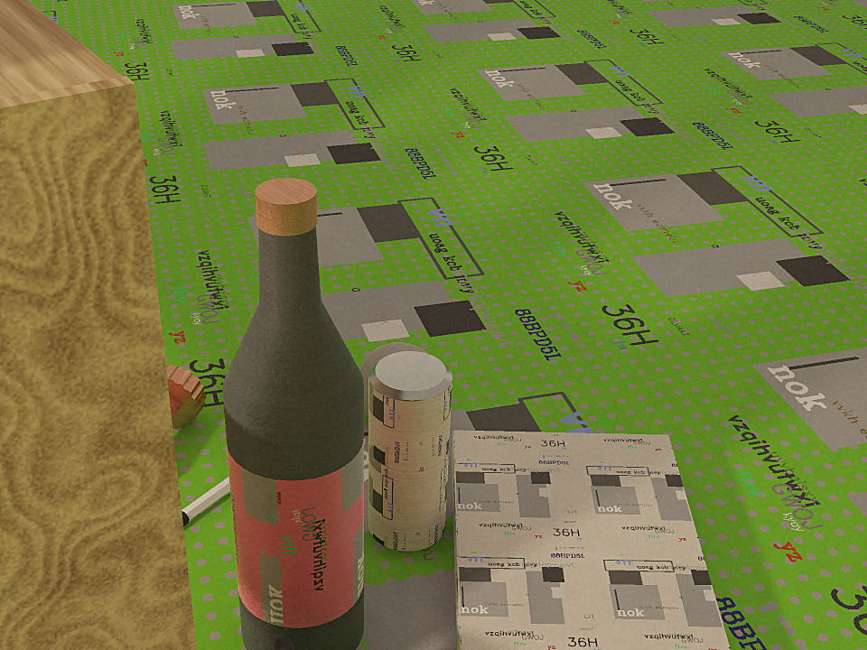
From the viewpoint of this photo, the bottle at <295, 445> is sixty centimetres away.
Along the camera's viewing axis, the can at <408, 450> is seventy-four centimetres out.
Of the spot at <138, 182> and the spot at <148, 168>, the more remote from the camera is the spot at <148, 168>.
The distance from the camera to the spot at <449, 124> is one hundred forty-three centimetres.
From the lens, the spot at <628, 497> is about eighty centimetres away.
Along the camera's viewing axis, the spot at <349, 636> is seventy centimetres out.
